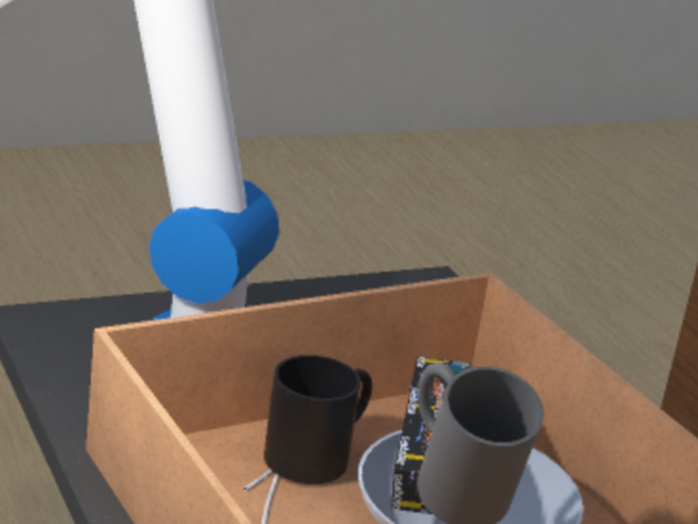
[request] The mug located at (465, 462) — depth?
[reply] 1.14 meters
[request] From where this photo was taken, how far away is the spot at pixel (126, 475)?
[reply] 1.27 meters
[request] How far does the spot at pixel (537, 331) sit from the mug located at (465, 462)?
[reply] 0.30 meters
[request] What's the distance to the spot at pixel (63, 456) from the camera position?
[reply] 1.33 meters
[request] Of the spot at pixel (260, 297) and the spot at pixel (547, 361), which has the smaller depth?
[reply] the spot at pixel (547, 361)
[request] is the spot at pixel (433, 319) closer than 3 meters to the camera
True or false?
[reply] true
